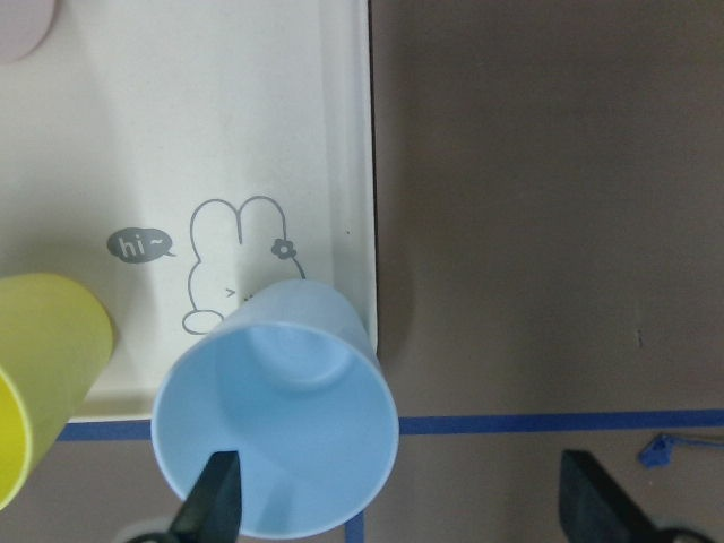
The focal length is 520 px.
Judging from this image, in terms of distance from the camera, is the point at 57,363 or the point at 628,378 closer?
the point at 57,363

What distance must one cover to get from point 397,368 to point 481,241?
0.237 ft

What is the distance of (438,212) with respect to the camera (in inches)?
9.17

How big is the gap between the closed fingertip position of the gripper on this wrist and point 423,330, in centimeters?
9.4

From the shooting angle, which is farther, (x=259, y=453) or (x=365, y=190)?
(x=365, y=190)

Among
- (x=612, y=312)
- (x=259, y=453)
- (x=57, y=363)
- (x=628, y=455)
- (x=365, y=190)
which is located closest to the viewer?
(x=57, y=363)

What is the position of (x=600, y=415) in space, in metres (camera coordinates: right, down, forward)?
(0.118, 0.071, 0.263)

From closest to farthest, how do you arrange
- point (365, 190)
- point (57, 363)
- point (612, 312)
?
point (57, 363), point (365, 190), point (612, 312)

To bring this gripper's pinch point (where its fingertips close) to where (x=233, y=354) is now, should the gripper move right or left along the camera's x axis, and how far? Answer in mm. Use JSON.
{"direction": "left", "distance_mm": 68}

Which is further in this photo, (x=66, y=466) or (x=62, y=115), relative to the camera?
(x=66, y=466)

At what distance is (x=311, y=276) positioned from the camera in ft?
0.781

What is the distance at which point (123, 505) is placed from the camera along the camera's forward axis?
0.885ft

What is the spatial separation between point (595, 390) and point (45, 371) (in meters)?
0.238

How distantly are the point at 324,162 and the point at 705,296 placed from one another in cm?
18.9

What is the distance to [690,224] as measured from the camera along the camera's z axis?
0.780ft

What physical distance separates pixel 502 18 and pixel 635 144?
0.079 meters

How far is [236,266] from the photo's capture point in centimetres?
23.6

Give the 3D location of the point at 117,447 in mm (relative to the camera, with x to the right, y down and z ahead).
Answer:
(-123, 86, 261)

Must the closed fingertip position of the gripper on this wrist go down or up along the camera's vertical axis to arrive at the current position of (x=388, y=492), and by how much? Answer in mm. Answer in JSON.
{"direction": "down", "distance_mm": 56}

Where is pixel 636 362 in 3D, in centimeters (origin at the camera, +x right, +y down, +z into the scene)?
(13.2, 4.3, 25.6)

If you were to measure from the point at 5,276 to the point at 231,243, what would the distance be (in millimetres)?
102

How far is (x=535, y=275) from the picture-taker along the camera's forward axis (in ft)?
0.794

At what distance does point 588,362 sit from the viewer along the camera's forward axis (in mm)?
255

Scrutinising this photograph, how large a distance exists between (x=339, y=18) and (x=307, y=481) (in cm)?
17.8

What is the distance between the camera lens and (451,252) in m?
0.238

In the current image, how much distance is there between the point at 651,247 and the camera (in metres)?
0.240

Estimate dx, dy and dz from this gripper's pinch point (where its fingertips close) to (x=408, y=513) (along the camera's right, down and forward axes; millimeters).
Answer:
(11, 68, 115)
